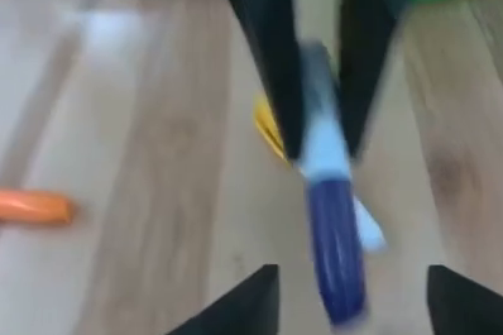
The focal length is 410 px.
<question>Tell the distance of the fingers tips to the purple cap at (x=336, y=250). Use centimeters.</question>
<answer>About 1.8 cm</answer>
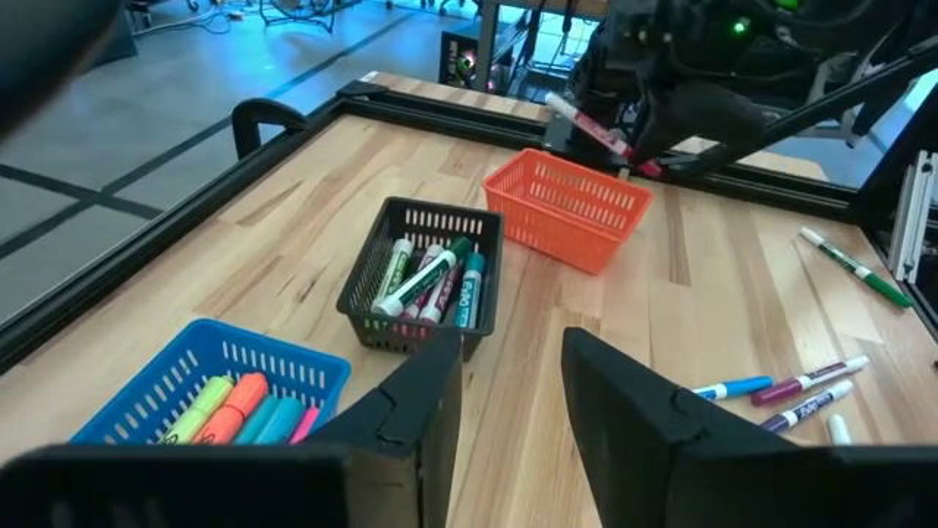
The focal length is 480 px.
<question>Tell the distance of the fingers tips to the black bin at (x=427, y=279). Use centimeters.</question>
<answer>About 29.4 cm</answer>
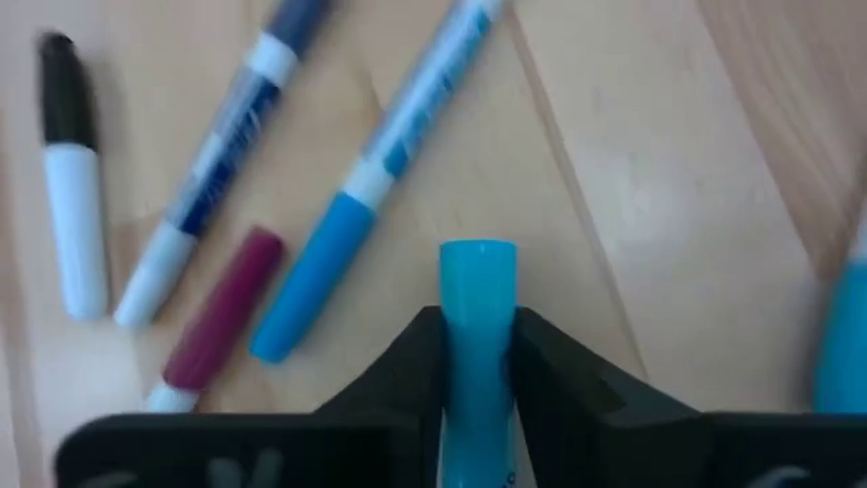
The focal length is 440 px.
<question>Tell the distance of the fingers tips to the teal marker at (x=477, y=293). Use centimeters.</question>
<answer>About 2.0 cm</answer>
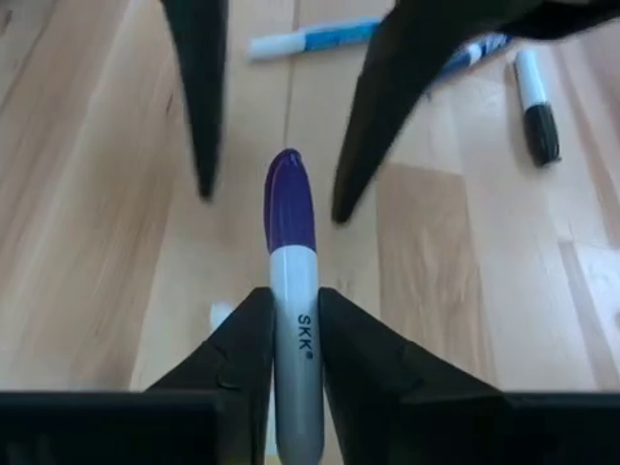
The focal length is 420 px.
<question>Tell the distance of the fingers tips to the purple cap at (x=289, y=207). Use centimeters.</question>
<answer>About 2.7 cm</answer>
